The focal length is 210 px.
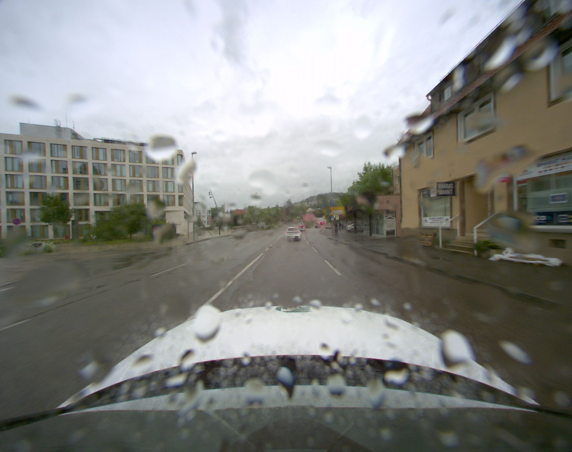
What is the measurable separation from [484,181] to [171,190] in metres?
56.4

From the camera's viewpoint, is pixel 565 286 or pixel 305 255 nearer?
pixel 565 286

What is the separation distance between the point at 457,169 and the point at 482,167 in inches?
52.6

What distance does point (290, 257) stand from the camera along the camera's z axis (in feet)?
35.0

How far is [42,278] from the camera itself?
25.3 ft

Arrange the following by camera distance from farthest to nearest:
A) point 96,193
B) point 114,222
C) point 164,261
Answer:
1. point 96,193
2. point 114,222
3. point 164,261

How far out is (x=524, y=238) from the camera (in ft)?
24.7

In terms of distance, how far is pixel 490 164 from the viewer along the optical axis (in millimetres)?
8719

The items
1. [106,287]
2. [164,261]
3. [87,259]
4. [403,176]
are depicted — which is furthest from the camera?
[403,176]

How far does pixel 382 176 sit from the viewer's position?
110 ft

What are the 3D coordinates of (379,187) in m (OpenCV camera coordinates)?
(14.04, -5.82, 33.61)

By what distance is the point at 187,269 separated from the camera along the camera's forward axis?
8460 millimetres

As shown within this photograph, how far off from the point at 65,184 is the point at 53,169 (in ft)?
11.0

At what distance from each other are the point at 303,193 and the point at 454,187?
22.9 metres

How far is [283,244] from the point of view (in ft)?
58.4

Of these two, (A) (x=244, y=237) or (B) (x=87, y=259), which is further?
(A) (x=244, y=237)

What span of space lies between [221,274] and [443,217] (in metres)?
11.8

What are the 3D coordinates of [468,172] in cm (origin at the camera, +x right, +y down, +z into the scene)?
(818, -237, 980)

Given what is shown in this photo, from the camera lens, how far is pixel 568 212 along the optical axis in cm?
639

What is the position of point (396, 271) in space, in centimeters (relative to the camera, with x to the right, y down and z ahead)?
(350, 152, 705)

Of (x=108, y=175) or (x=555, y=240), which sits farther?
(x=108, y=175)

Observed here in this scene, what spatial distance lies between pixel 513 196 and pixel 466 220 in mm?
2335

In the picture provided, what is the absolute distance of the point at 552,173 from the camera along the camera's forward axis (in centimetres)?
699
